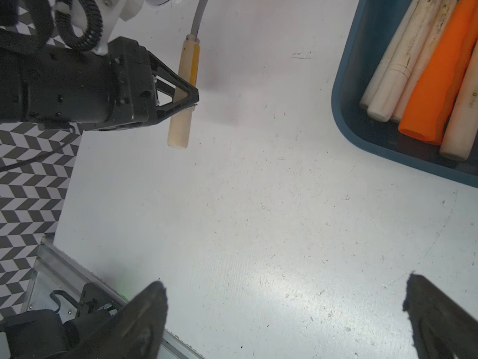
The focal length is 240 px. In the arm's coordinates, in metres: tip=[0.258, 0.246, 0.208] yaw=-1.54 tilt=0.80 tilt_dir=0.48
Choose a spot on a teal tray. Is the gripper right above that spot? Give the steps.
Teal tray: pixel (340, 109)
Spot straight below the gripper: (338, 239)
Gap right in the picture ≈ 0.020 m
Gap up in the picture ≈ 0.117 m
Picture right, in the arm's axes = (cos(yaw), sin(yaw)) = (cos(-1.54), sin(-1.54)) = (0.031, -1.000)
Picture up, in the arm's axes = (-sin(yaw), cos(yaw)) = (1.000, 0.031)
Move = gap right * picture right + gap up * picture up = 0.020 * (0.031, -1.000) + 0.117 * (1.000, 0.031) = (0.118, -0.016) m
Target = tip + move = (0.258, 0.246) + (0.118, -0.016) = (0.376, 0.230) m
Distance to move = sqrt(0.118^2 + (-0.016)^2) = 0.119 m
Lined up (within 0.02 m)? 0.119 >= 0.02, so no
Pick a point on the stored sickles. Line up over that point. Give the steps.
Stored sickles: pixel (465, 80)
Spot straight below the gripper: (338, 239)
Gap right in the picture ≈ 0.133 m
Gap up in the picture ≈ 0.146 m
Picture right, in the arm's axes = (cos(yaw), sin(yaw)) = (cos(-1.54), sin(-1.54)) = (0.031, -1.000)
Picture up, in the arm's axes = (-sin(yaw), cos(yaw)) = (1.000, 0.031)
Move = gap right * picture right + gap up * picture up = 0.133 * (0.031, -1.000) + 0.146 * (1.000, 0.031) = (0.150, -0.128) m
Target = tip + move = (0.258, 0.246) + (0.150, -0.128) = (0.408, 0.118) m
Distance to move = sqrt(0.150^2 + (-0.128)^2) = 0.197 m
Lined up before moving (within 0.02 m)? 0.197 >= 0.02, so no
